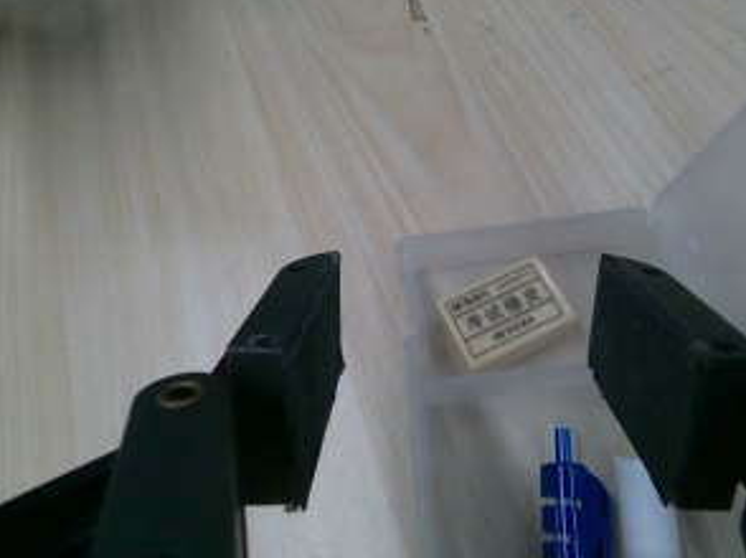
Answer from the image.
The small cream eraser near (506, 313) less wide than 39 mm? yes
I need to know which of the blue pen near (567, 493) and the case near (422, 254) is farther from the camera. That's the case.
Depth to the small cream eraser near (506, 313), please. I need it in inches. Depth: 5.9 in.
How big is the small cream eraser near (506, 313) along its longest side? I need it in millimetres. 31 mm.
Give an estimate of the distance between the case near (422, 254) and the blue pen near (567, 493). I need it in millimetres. Somewhere around 79 mm.
